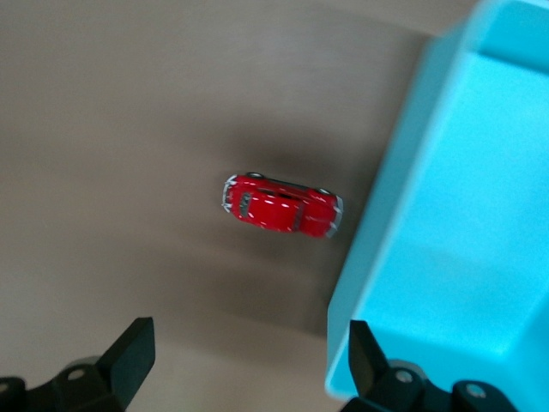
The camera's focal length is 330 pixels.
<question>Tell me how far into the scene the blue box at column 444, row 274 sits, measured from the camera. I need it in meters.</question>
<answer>Depth: 0.354 meters.</answer>
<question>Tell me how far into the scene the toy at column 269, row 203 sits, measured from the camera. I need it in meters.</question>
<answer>Depth: 0.297 meters.</answer>
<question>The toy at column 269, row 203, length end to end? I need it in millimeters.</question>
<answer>Somewhere around 115 millimeters.</answer>
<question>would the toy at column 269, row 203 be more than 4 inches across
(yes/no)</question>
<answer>no</answer>
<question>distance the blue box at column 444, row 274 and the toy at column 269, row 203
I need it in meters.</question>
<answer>Close to 0.209 meters.</answer>
